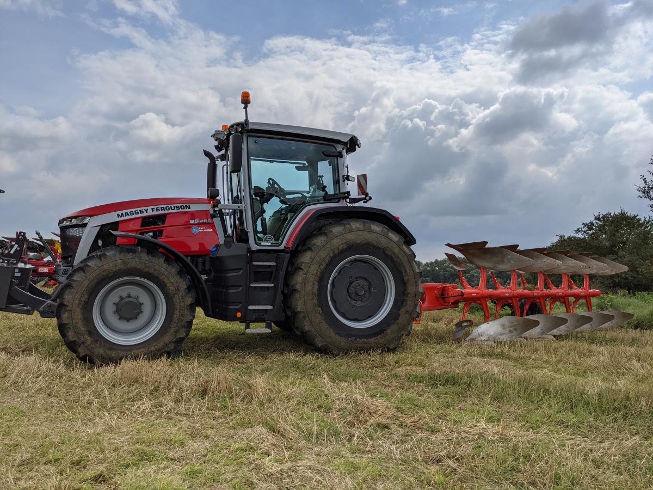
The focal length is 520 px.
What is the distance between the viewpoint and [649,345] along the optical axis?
6.28 meters

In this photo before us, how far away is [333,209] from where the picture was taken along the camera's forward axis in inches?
221

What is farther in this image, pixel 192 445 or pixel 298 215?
pixel 298 215

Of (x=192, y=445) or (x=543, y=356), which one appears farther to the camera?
(x=543, y=356)

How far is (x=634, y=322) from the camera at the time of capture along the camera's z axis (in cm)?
831

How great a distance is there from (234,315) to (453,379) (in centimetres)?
225

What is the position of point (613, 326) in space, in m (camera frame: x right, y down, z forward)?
(4.28, 1.21, 7.72)

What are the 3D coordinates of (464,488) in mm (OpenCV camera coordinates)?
(658, 1159, 2467)

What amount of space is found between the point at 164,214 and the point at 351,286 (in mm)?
2144

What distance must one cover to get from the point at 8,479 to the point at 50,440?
49cm

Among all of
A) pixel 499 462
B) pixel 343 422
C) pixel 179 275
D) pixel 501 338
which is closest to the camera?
pixel 499 462

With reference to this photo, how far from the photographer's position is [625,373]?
478 cm

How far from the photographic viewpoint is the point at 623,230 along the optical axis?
60.8 ft

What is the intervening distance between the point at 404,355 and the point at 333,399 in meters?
1.96

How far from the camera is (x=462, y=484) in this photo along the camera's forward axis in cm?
249

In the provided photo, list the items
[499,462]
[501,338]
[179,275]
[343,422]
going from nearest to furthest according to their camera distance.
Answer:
[499,462] → [343,422] → [179,275] → [501,338]

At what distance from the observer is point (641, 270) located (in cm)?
1534

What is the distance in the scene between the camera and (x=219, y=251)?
5457mm

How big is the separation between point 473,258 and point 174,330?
4.00m

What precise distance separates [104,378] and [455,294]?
14.3 feet

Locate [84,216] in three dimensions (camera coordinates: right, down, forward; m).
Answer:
(-2.53, -0.30, 5.39)

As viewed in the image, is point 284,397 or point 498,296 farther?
point 498,296

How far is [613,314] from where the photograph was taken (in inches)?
303
